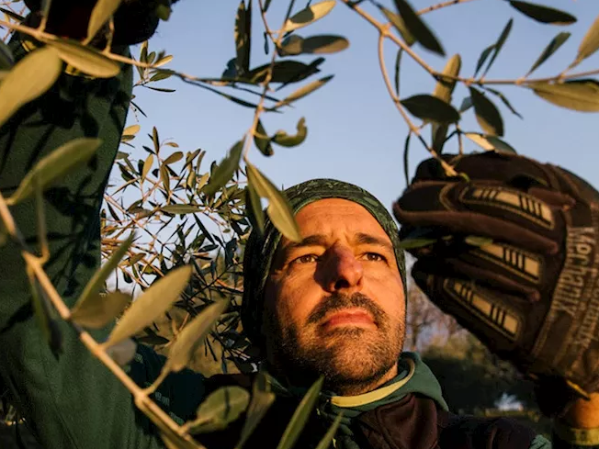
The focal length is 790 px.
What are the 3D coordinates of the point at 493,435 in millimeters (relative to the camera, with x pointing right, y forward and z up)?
(616, 2489, -669)

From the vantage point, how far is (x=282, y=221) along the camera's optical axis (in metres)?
1.22

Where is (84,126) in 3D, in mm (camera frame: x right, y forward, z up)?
(-544, 2040, 250)

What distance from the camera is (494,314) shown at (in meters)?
1.54

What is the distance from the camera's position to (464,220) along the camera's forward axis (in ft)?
4.96

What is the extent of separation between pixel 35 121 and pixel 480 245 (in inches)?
45.0

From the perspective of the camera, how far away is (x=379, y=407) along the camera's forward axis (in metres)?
2.61

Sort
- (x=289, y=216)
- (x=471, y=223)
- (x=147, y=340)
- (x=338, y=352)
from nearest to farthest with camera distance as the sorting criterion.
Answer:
(x=289, y=216), (x=471, y=223), (x=338, y=352), (x=147, y=340)

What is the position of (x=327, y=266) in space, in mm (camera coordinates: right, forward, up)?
(110, 3063, -163)

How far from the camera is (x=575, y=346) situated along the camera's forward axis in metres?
1.53

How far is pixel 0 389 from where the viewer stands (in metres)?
2.96

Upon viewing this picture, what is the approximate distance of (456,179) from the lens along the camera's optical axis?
1.56 meters

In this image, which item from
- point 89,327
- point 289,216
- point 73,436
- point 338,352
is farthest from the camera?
point 338,352

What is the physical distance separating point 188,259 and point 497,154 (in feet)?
6.30

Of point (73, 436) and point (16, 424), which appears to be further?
point (16, 424)

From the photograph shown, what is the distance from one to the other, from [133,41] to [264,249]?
162 centimetres

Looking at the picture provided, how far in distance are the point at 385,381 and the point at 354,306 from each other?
313mm

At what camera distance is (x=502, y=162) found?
1.56 metres

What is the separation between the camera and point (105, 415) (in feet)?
7.85

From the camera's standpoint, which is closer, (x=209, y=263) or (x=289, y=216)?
(x=289, y=216)

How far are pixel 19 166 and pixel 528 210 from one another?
3.99ft

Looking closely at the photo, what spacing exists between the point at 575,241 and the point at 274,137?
71cm

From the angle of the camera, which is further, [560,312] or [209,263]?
[209,263]
